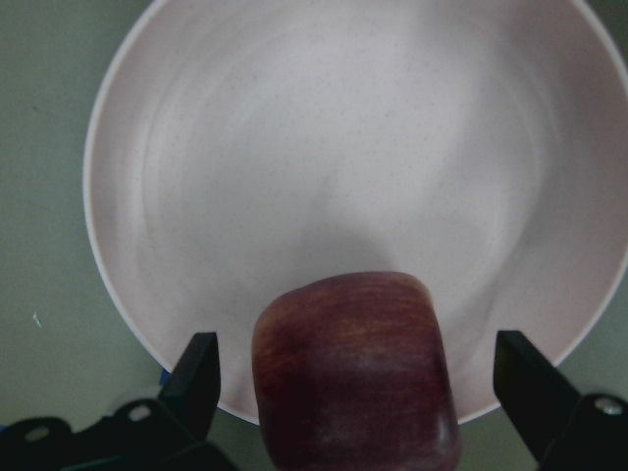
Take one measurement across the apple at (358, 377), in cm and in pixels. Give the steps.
Real size ≈ 5.8 cm
Opposite edges: (255, 393), (445, 365)
Size in the image = √((445 - 255)² + (393 - 365)²) = 192 px
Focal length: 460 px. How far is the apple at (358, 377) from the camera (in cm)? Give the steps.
Distance = focal length × real size / size in the image = 460 × 5.8 / 192 = 13.9 cm
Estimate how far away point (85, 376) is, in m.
0.222
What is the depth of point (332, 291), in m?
0.151
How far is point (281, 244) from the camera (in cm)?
19.1
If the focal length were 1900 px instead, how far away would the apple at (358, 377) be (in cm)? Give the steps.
Distance = focal length × real size / size in the image = 1900 × 5.8 / 192 = 57.4 cm
